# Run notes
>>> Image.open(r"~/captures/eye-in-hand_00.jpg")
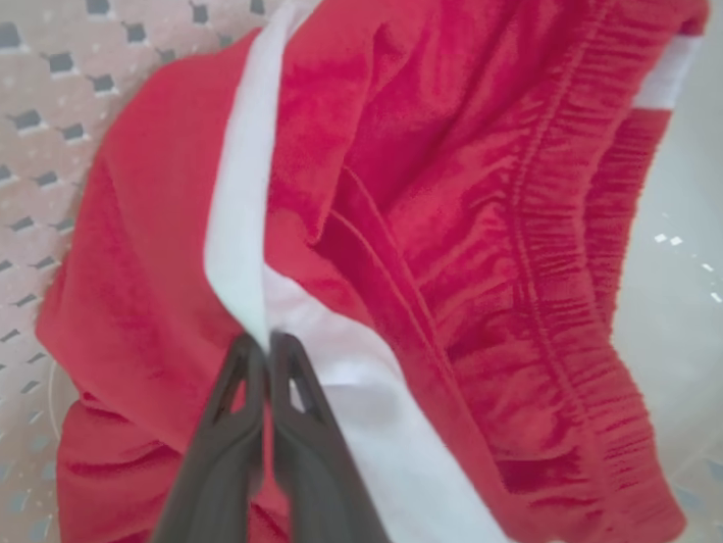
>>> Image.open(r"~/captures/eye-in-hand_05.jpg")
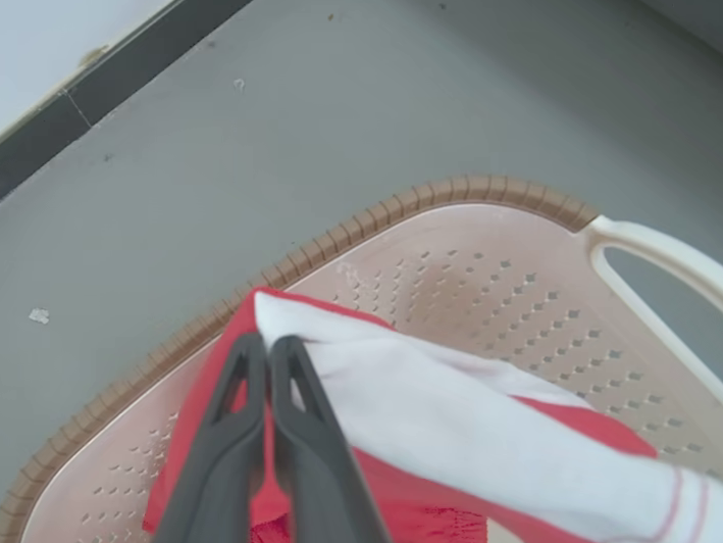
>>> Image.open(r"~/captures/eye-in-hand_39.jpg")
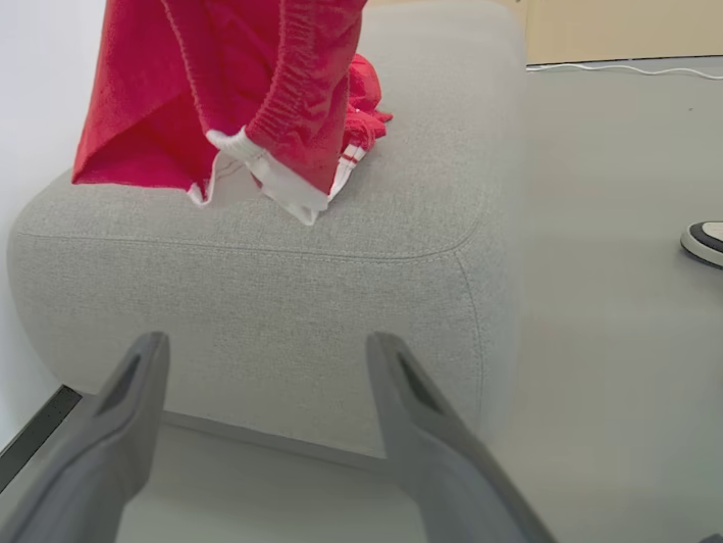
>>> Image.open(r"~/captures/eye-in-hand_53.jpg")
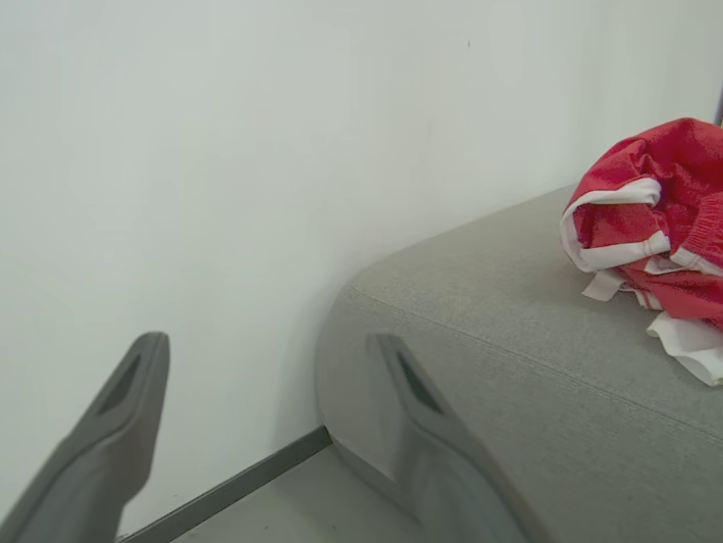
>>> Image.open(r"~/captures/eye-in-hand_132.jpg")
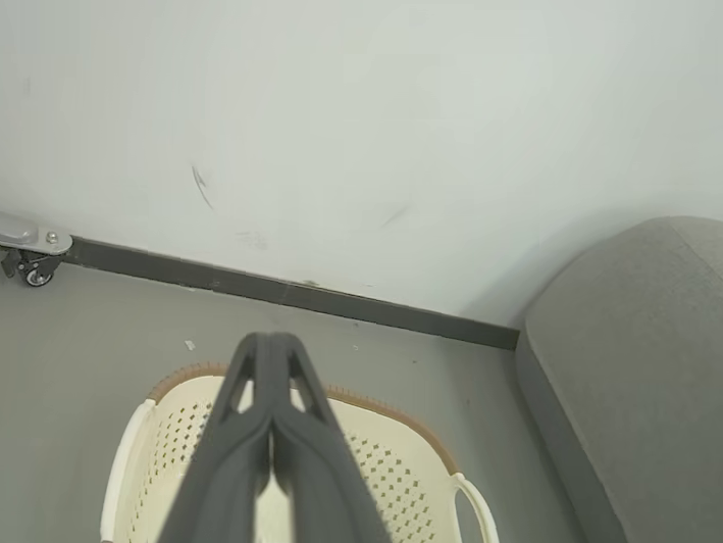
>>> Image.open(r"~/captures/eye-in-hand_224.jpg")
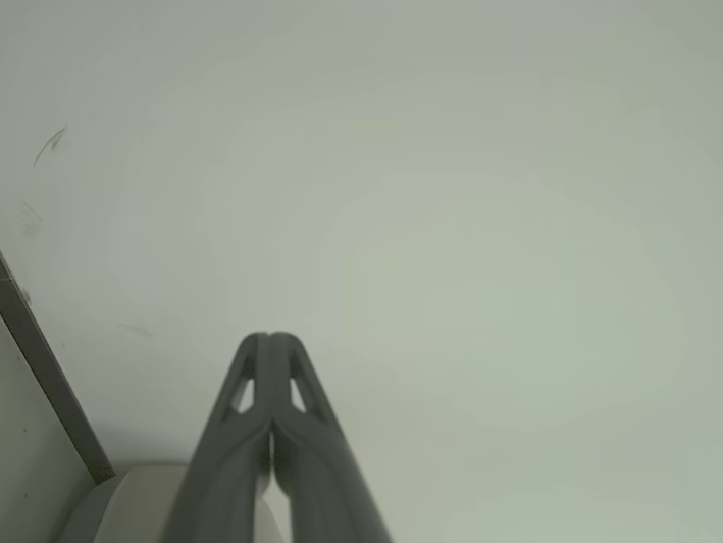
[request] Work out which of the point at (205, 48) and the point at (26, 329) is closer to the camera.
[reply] The point at (205, 48)
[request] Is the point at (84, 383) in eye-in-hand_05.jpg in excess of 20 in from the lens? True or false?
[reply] False
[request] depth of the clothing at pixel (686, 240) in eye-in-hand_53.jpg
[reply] 16.6 in
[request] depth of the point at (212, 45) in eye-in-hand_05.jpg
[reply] 15.5 in
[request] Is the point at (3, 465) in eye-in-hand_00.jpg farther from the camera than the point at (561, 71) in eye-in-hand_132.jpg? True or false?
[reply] False
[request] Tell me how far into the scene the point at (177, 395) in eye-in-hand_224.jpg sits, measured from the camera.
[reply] 27.1 in
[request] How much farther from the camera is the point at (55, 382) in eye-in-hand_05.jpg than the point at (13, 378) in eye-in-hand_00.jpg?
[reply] 6.7 in
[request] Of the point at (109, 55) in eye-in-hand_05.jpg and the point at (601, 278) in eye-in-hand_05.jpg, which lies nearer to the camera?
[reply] The point at (601, 278) in eye-in-hand_05.jpg
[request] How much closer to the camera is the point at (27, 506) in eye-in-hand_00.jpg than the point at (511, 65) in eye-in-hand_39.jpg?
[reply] 23.0 in
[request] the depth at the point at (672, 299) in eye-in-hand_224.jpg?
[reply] 24.3 in
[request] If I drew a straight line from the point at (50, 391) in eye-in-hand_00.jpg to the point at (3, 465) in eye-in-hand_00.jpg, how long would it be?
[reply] 1.0 in
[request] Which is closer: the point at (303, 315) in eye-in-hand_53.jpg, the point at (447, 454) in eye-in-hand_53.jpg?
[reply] The point at (447, 454) in eye-in-hand_53.jpg
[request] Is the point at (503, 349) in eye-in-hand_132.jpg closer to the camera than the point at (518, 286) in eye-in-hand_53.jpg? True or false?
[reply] False
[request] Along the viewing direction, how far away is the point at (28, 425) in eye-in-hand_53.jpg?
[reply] 17.0 in
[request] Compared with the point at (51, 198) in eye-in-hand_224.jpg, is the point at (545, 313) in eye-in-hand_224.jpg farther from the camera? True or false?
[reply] True
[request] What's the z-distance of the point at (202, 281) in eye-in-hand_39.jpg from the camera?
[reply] 16.5 in
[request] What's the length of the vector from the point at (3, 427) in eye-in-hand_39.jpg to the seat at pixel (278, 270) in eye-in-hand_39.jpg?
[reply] 18.1 in
